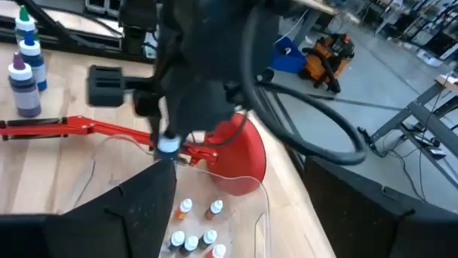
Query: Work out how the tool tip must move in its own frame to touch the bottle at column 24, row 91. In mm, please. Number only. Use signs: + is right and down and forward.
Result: -322, 32, 284
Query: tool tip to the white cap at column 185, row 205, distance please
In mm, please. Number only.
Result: 302
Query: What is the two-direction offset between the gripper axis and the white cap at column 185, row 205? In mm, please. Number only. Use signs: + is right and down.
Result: -62, 200
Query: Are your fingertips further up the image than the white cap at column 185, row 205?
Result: yes
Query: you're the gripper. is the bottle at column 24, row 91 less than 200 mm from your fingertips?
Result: no
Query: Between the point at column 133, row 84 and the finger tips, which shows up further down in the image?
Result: the finger tips
